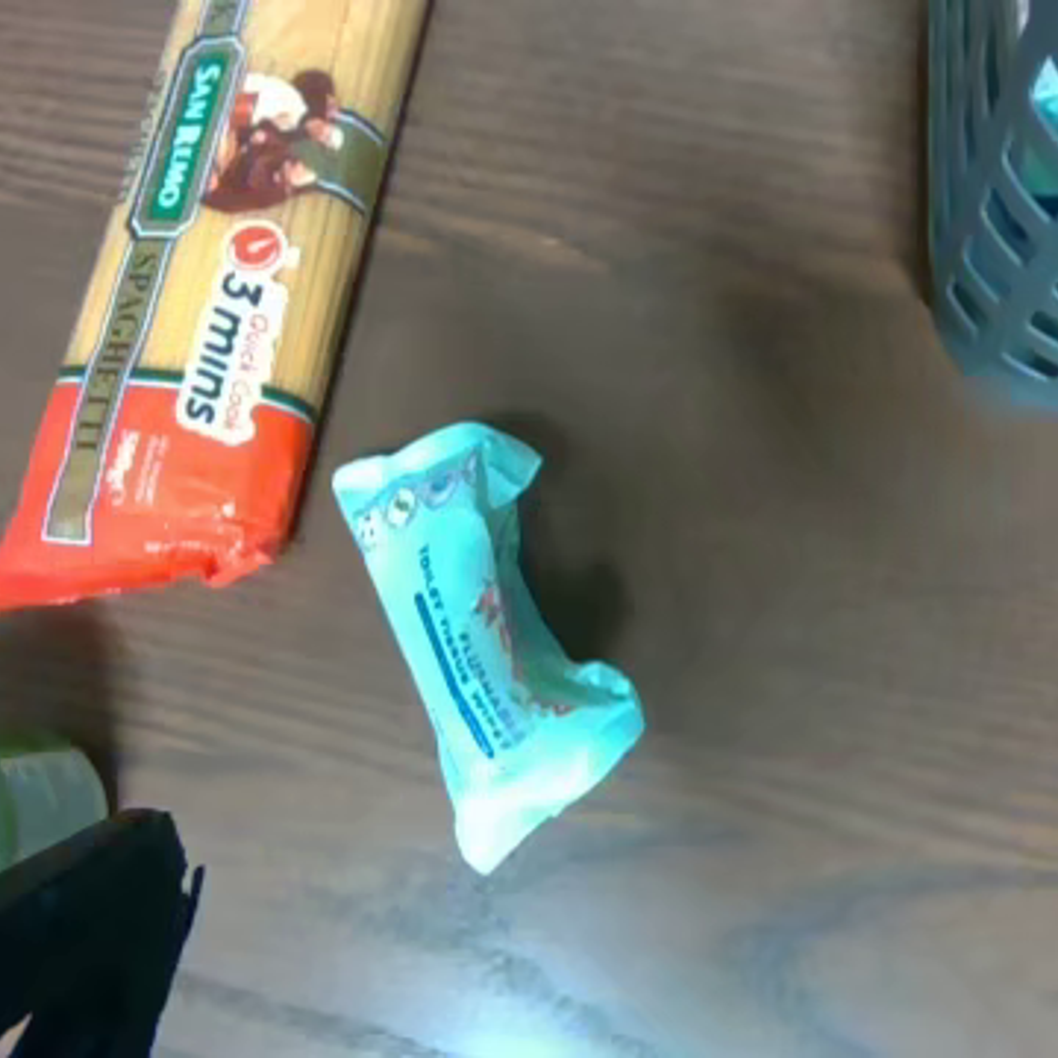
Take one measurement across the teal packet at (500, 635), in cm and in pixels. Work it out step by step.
Actual span ≈ 11.5 cm
Edges: (430, 434), (561, 809)
Span in the image = √((561 − 430)² + (809 − 434)²) = 397 px
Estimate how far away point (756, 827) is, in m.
0.293
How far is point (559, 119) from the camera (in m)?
0.355
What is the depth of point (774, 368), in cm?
32.9
